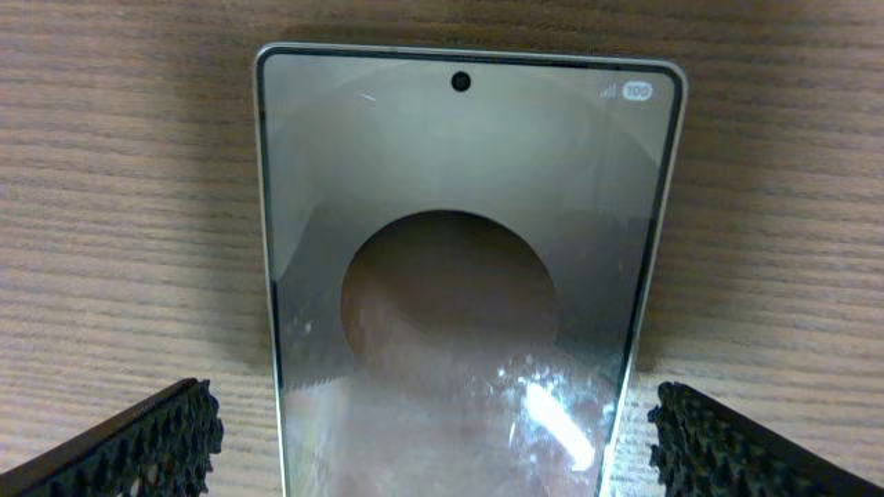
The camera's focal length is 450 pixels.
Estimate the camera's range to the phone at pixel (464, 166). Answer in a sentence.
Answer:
The phone has a depth from the camera of 8.7 cm.
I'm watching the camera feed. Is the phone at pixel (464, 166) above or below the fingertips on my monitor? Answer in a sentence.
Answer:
The phone at pixel (464, 166) appears above the fingertips in the picture.
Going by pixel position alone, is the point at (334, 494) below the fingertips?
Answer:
Yes.
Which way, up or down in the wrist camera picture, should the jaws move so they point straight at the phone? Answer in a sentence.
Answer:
Aiming the end effector at the phone requires, in the camera image, a move up.
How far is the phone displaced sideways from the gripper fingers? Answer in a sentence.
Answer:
The TCP must translate sideways to align with the phone, by 0.5 cm to the right.
